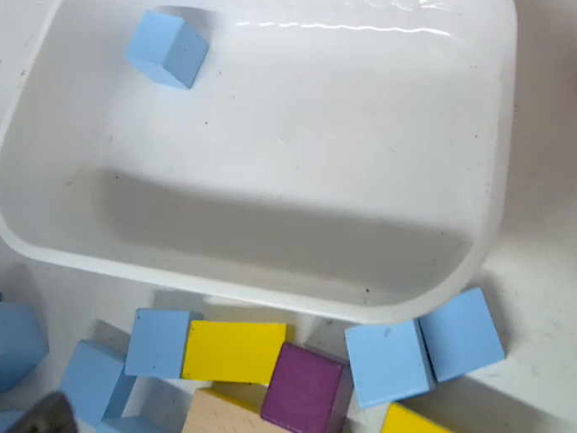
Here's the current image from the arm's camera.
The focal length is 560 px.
How far does pixel 407,179 lie from the point of view of this shot? Answer in a sentence. -> Relative to the camera, pixel 407,179 sits at a depth of 28.2 cm.
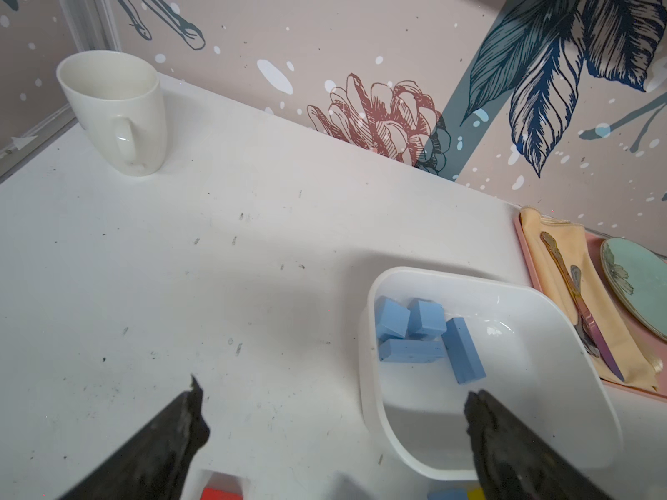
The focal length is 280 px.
How far does pixel 458,207 lie from the point of view of this shot? Answer in a sentence. -> Relative to the camera, pixel 458,207 sits at a depth of 48.1 cm.
